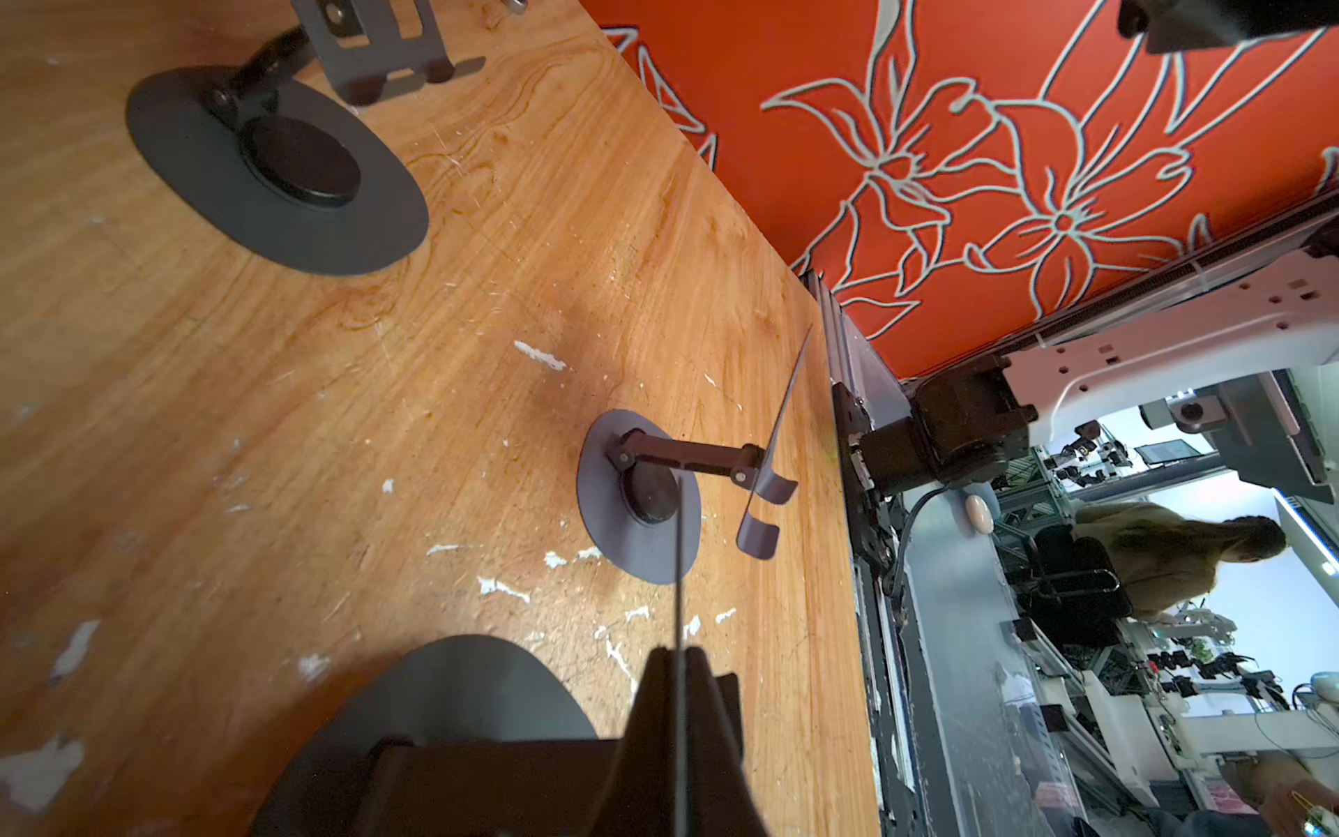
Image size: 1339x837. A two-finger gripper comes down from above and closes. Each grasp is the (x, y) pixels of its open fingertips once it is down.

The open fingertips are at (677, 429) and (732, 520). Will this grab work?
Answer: No

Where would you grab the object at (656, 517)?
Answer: [[693, 516], [714, 439]]

